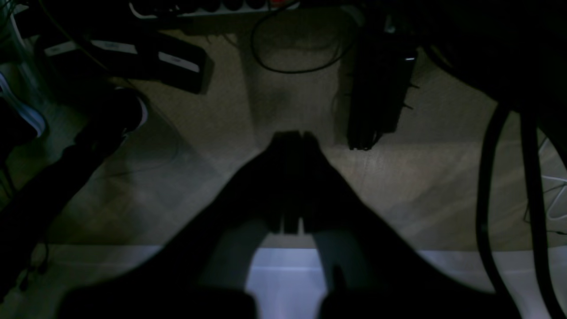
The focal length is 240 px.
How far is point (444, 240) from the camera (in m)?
1.060
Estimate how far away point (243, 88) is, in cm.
65.1
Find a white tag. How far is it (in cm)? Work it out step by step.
Pixel: (166, 58)
Endpoints: (158, 55), (199, 69)
Apparent span = sqrt((199 - 158)**2 + (69 - 55)**2) = 43 px
Actual span ~ 9.7 cm
Distance = focal length * actual span / apparent span = 240 * 9.7 / 43 = 54.1 cm
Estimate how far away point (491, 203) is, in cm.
89.7
